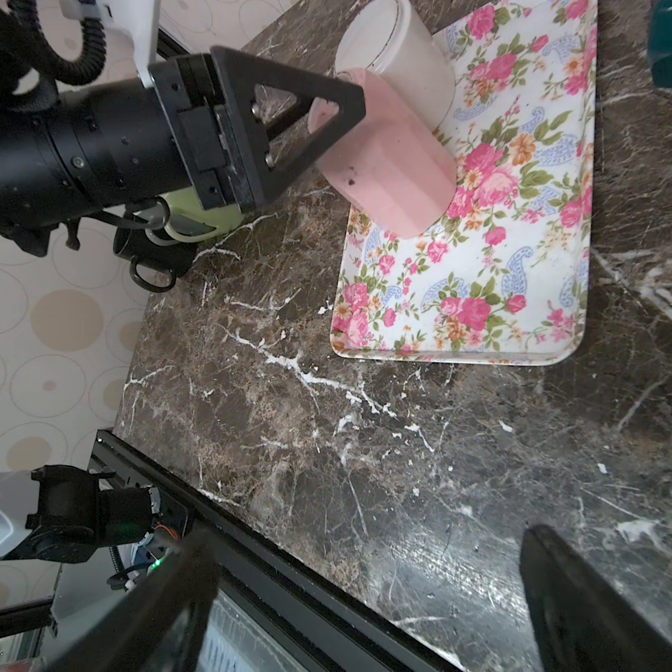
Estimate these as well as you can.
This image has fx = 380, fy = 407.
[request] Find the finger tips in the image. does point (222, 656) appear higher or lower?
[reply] lower
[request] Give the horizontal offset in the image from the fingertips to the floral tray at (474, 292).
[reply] right 8.1 cm
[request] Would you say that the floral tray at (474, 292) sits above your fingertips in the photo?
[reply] yes
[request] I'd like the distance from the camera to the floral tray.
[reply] about 28.5 cm
